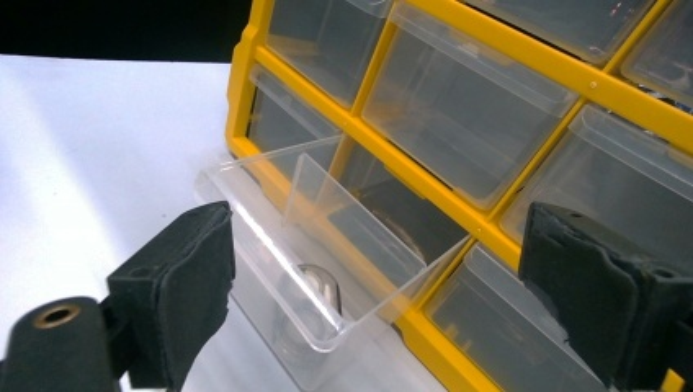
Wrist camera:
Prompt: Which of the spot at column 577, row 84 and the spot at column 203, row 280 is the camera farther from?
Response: the spot at column 577, row 84

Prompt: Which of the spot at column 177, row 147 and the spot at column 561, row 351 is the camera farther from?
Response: the spot at column 177, row 147

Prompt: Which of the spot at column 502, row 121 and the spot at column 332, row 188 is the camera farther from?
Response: the spot at column 332, row 188

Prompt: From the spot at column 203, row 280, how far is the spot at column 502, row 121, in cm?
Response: about 18 cm

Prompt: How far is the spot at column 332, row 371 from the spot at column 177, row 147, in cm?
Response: about 26 cm

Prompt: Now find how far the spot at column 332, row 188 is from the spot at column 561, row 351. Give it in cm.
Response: about 16 cm

